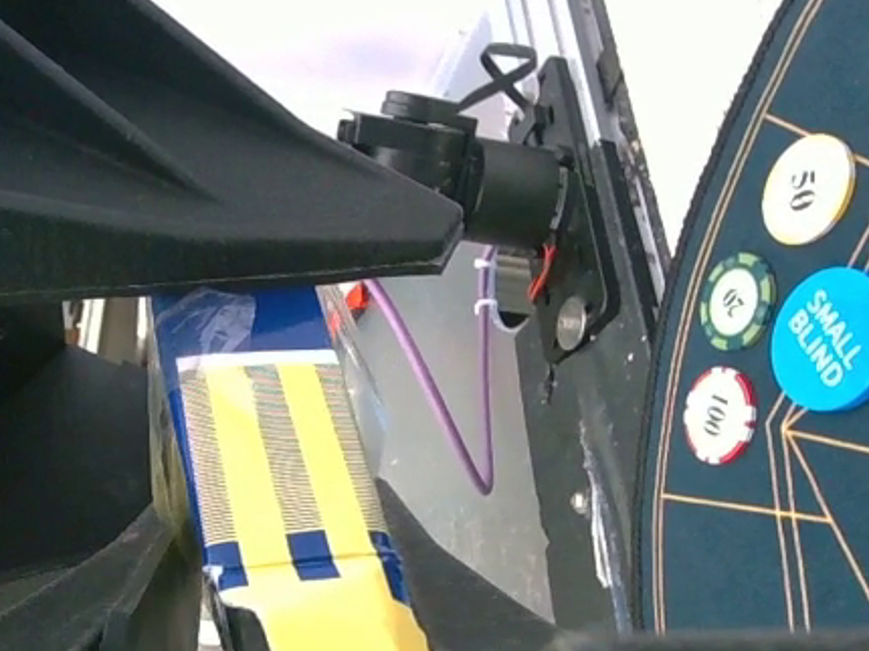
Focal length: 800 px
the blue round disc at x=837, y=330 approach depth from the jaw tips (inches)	4.2
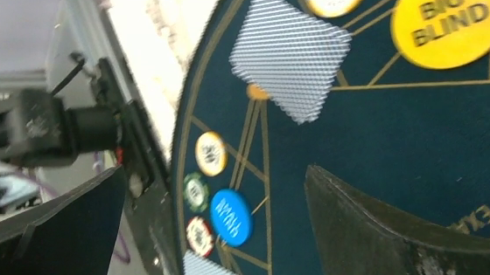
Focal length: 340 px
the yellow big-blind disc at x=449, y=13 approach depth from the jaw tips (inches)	2.7
